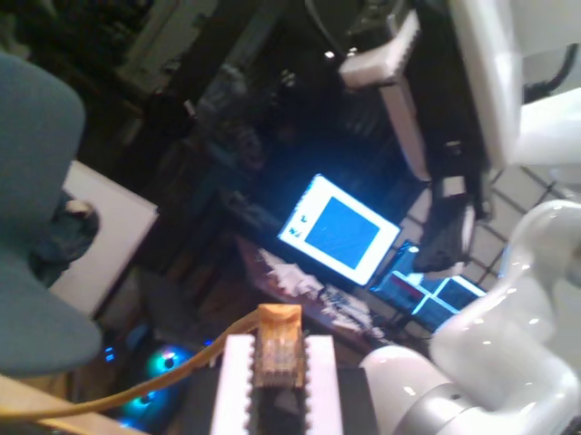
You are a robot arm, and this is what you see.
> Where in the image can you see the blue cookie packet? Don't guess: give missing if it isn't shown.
missing
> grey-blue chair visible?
yes
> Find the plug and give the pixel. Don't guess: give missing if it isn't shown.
(277, 349)
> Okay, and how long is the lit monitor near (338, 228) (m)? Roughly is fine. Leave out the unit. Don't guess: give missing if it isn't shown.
0.4
